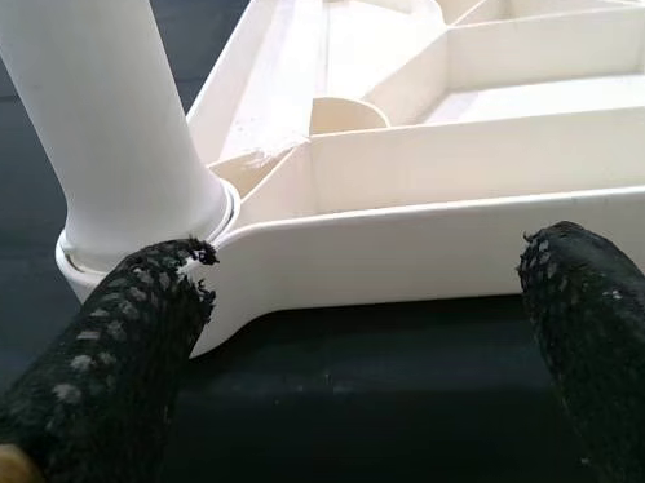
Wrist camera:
farther from camera: point 151,382 or point 195,195?
Answer: It's point 195,195.
farther from camera: point 556,233 or point 102,158?
Answer: It's point 102,158.
farther from camera: point 475,9 or point 123,185?
Answer: It's point 475,9.
